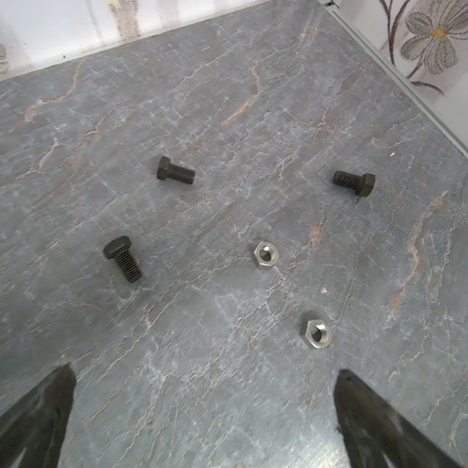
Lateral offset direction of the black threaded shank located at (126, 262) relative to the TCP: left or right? Left.
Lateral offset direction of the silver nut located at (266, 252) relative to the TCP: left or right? Right.
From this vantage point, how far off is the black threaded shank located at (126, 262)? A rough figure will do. 24 cm.
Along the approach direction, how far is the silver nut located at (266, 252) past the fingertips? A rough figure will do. 17 cm.
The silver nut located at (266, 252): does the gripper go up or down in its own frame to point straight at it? Down.
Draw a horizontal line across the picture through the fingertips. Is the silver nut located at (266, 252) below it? No.
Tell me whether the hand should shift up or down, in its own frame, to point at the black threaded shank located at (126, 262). Down.
